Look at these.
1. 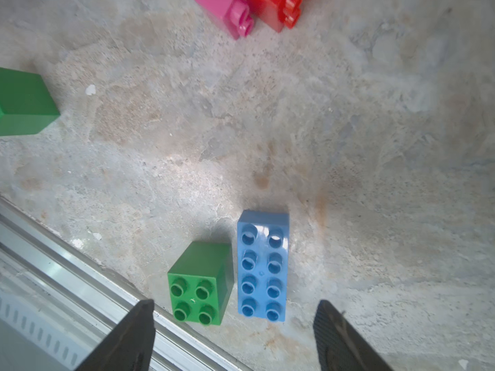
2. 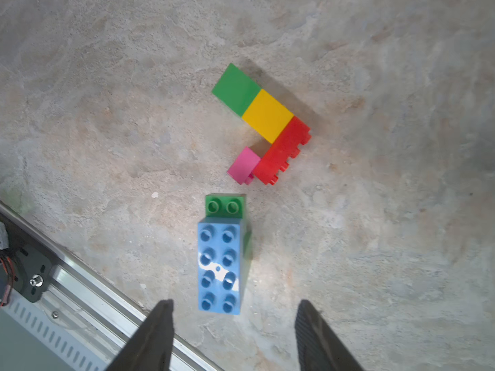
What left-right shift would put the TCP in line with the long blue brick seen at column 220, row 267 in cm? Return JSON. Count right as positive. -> {"right_cm": -1.1}
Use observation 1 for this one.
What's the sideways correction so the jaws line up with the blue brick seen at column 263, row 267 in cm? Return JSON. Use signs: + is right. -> {"right_cm": 1.8}
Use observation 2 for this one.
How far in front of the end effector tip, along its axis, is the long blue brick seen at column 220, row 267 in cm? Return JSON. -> {"estimate_cm": 5.8}
